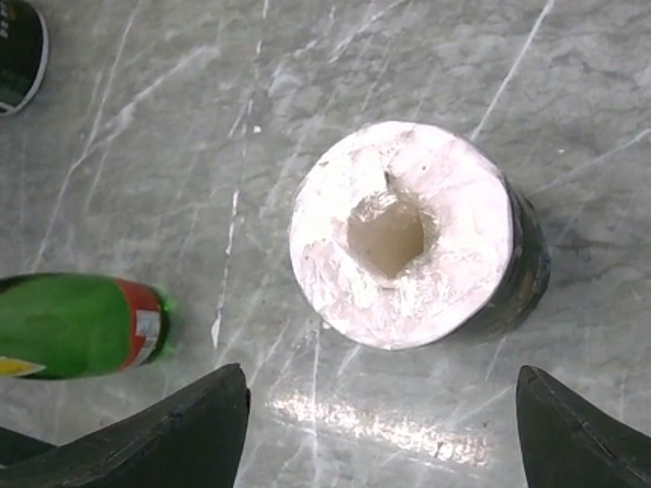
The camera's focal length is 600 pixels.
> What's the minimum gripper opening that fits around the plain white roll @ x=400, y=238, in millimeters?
95
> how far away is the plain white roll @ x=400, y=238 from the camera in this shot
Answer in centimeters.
24.7
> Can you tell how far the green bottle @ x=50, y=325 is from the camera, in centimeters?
33.9
